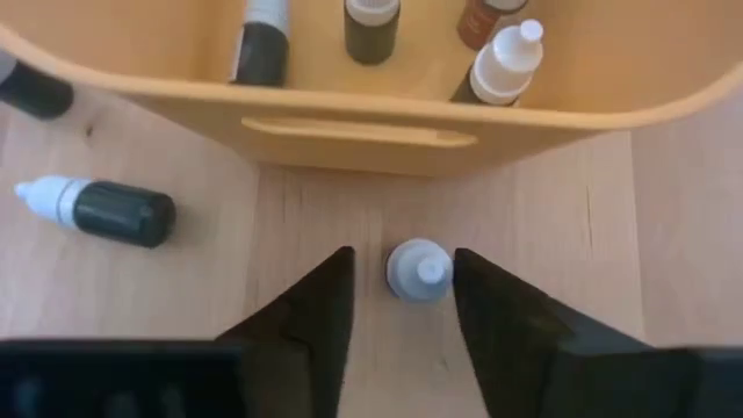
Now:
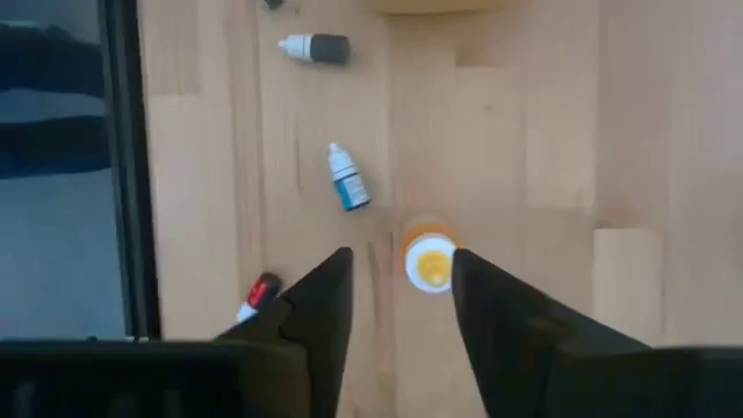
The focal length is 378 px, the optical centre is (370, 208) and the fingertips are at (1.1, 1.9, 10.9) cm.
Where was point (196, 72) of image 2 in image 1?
out of view
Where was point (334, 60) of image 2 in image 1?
[131, 236]
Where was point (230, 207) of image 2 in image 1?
out of view
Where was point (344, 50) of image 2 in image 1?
[153, 220]
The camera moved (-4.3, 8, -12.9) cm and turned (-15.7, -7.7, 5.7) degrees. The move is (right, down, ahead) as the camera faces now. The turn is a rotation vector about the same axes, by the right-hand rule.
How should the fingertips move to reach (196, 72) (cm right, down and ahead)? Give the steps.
Same point in image 1: out of view, so can't triangulate
Estimated depth ≈ 28.2 cm
Right of the camera = (x - centre x) × depth / focal length = (196 - 370) × 28.2 / 378 = -13.0 cm
Down from the camera = (y - centre y) × depth / focal length = (72 - 208) × 28.2 / 378 = -10.1 cm
From the fingertips = (right, down, depth) - fingertips = (-13.0, -10.1, 28.2) - (1.1, 1.9, 10.9) = (-14.1, -12.0, 17.3) cm
Between the fingers? no
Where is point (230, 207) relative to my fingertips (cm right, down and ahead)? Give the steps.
Same point in image 1: out of view, so can't triangulate
Estimated depth ≈ 28.7 cm
Right of the camera = (x - centre x) × depth / focal length = (230 - 370) × 28.7 / 378 = -10.6 cm
Down from the camera = (y - centre y) × depth / focal length = (207 - 208) × 28.7 / 378 = -0.1 cm
From the fingertips = (right, down, depth) - fingertips = (-10.6, -0.1, 28.7) - (1.1, 1.9, 10.9) = (-11.7, -2.0, 17.8) cm
Between the fingers? no
